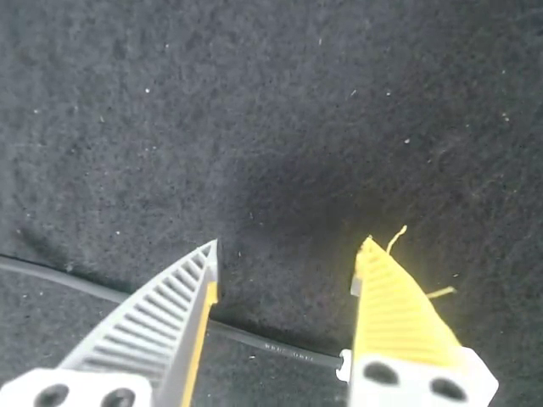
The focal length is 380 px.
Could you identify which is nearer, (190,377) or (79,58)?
(190,377)

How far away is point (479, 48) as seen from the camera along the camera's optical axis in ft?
0.392

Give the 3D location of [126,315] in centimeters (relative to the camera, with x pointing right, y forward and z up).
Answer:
(-3.1, 9.0, -2.7)

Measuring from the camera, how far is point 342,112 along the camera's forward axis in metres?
0.123

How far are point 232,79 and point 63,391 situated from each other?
90 millimetres

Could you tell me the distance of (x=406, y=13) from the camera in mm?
115

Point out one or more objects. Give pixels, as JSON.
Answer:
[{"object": "thin black wire", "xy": [264, 343]}]

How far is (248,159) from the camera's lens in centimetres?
12.7

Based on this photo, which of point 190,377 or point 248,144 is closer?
point 190,377

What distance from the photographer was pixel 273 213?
134mm

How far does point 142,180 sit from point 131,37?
43 mm

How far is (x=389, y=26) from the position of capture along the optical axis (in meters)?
0.116

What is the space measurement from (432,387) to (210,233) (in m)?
0.084

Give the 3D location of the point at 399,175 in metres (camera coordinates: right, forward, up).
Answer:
(0.047, 0.132, 0.008)

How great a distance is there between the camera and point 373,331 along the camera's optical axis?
89 mm

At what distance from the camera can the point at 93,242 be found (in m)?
0.134

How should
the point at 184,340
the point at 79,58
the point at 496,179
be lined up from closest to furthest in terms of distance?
the point at 184,340 < the point at 79,58 < the point at 496,179

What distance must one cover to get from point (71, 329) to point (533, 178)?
0.176 m
